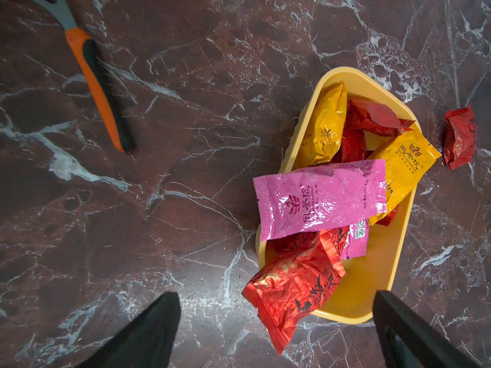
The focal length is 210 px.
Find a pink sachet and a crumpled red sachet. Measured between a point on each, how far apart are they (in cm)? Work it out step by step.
Pink sachet: pixel (319, 197), depth ≈ 17.6 cm
Crumpled red sachet: pixel (294, 286), depth ≈ 16.7 cm
Difference across the image ≈ 7.1 cm
Depth difference = 17.6 - 16.7 = 0.9 cm
Distance = √(difference across the image² + depth difference²) = √(7.1² + 0.9²) = 7.2 cm
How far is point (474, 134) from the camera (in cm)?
34.6
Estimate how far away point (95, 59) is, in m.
0.20
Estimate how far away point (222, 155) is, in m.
0.24
